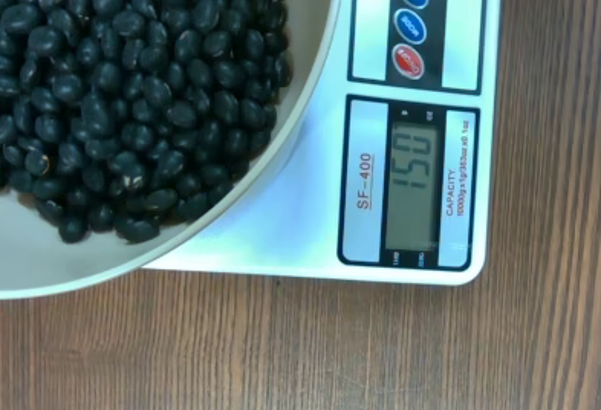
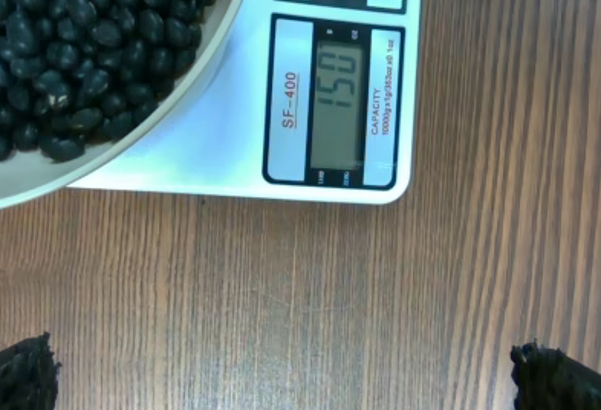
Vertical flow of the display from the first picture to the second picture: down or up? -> Up
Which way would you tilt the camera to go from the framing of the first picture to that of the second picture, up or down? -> Down
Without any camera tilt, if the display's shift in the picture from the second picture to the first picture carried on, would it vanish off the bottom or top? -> Bottom
